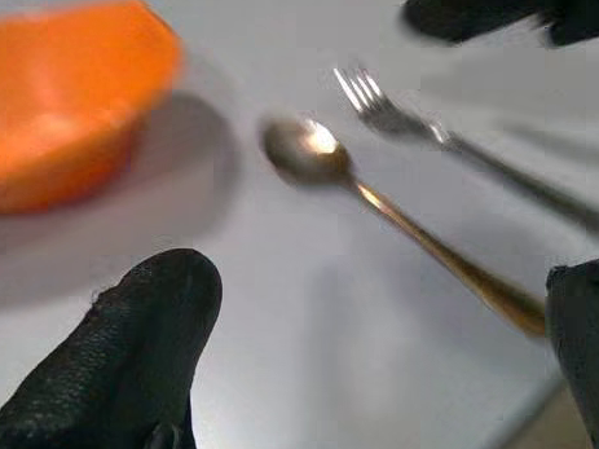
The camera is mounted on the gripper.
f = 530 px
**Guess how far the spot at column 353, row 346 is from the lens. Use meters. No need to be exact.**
Around 0.21 m.

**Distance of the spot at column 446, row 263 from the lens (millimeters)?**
It's 234 mm away.

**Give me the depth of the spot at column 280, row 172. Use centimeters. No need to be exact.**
Maybe 30 cm.

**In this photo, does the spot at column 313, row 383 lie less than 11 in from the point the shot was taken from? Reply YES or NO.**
YES.

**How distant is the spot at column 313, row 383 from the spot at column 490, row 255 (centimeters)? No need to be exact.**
Best guess: 10 cm.

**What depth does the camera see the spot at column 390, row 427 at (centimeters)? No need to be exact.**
Maybe 19 cm.

